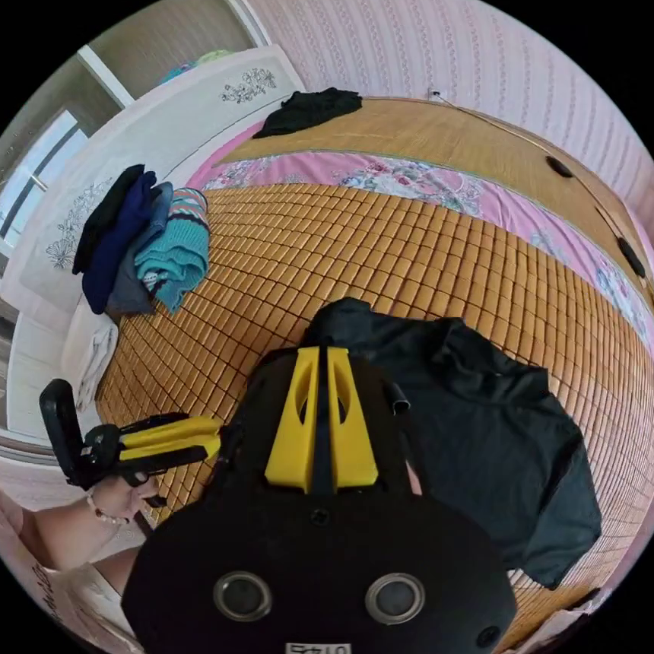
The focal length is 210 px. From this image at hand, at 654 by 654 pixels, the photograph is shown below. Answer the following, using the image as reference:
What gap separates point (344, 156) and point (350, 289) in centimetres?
46.4

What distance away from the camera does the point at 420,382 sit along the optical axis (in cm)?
24.3

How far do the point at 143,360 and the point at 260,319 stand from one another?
34.0cm

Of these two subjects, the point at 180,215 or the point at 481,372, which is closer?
the point at 481,372

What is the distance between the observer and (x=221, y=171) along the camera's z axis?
0.681 m

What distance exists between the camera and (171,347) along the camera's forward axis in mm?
374

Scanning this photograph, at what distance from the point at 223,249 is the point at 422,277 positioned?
1.400ft

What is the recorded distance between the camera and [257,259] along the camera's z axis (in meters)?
0.399

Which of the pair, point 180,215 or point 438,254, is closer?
point 438,254

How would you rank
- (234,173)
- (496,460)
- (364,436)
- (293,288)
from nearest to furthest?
(364,436)
(496,460)
(293,288)
(234,173)

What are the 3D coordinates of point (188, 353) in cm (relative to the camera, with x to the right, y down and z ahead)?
(-26.7, 4.5, 35.5)

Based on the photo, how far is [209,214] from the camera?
1.799 feet

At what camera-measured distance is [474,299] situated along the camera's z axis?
0.882 ft

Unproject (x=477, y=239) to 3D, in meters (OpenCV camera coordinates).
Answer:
(0.263, -0.158, 0.306)

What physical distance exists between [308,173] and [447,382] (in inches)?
22.86

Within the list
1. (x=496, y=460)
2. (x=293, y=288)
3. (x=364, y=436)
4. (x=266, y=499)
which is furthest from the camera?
(x=293, y=288)

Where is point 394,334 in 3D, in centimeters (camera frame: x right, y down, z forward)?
(8.7, 0.8, 26.8)

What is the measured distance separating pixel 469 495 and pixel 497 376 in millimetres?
153

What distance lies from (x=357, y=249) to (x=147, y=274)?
47.2 cm

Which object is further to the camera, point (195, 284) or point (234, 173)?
point (234, 173)

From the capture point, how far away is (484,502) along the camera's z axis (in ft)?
0.527

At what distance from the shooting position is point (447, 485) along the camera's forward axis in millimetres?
185

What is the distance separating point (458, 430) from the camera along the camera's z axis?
21.0cm
